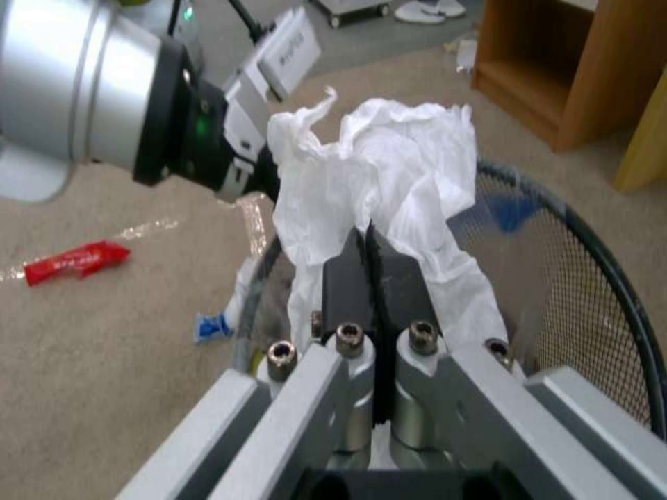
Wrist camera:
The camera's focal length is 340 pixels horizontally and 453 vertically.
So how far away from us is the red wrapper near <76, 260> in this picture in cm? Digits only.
75.0
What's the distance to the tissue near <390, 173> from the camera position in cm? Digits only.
14.6
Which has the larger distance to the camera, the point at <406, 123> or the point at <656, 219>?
point at <656, 219>
